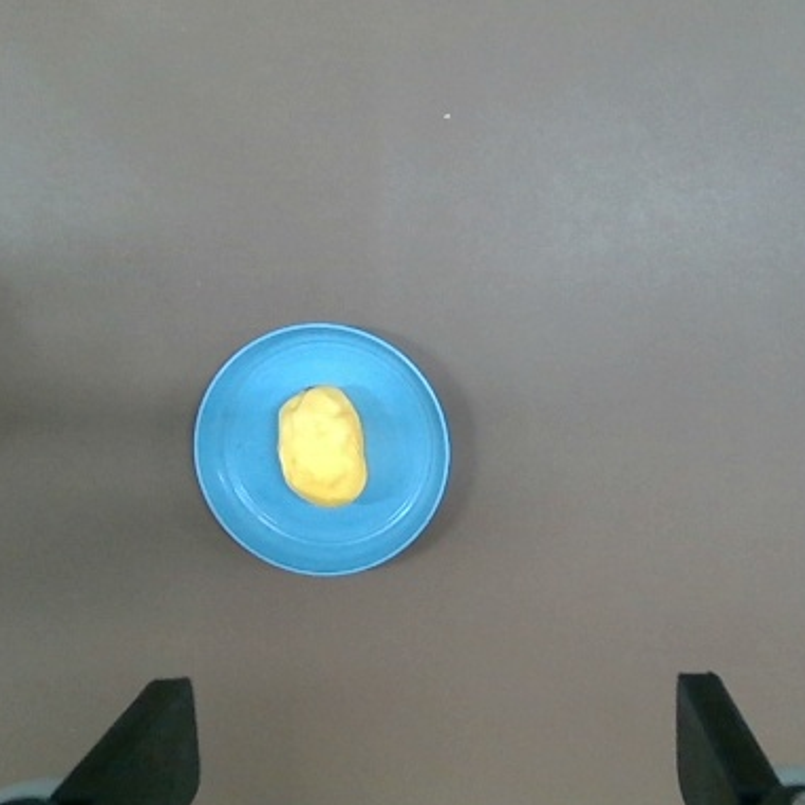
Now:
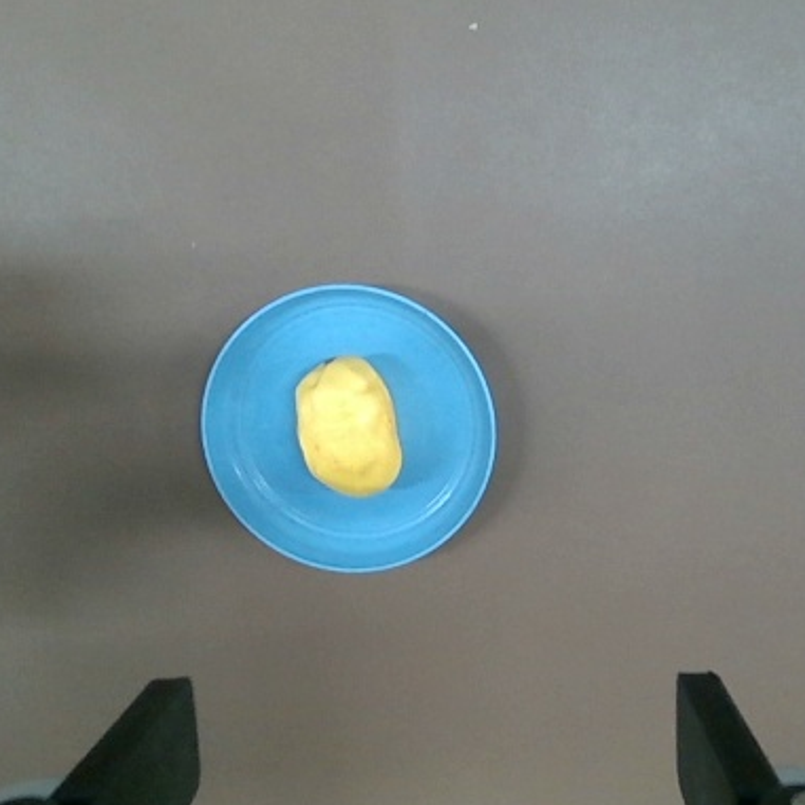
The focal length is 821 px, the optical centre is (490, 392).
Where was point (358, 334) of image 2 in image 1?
[334, 367]
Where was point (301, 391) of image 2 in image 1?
[283, 413]
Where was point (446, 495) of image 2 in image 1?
[404, 510]
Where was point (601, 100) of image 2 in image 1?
[550, 181]
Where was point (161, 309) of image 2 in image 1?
[166, 337]
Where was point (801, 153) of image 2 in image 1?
[716, 234]
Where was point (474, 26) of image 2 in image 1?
[447, 115]
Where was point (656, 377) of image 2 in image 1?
[589, 416]
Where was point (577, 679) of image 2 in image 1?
[513, 682]
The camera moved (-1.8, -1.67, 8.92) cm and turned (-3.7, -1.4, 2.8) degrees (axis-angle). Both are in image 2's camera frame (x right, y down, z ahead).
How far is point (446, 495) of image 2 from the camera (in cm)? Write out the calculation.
Same point in image 1: (404, 510)
Lens distortion: small
Without the rotation = (404, 510) rotated by (3.7, 1.4, -2.8) degrees = (429, 460)
Disparity in y = 460 - 495 = -35 px
Pixels from centre = 460 - 392 = 68 px
Depth = (focal length × move down - pixels from centre × move ahead) / disparity = (821 × (-1.67) - 68 × 8.92) / (-35) = (-1371.07 - 606.56) / (-35) = -1977.63 / (-35) = 56.5 cm
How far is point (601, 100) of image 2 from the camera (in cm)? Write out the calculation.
Same point in image 1: (550, 181)
Lens distortion: small
Without the rotation = (550, 181) rotated by (3.7, 1.4, -2.8) degrees = (560, 120)
Disparity in x = 560 - 601 = -41 px
Pixels from centre = 560 - 490 = 70 px
Depth = (focal length × move right - pixels from centre × move ahead) / disparity = (821 × (-1.8) - 70 × 8.92) / (-41) = (-1477.8 - 624.4) / (-41) = -2102.2 / (-41) = 51.3 cm
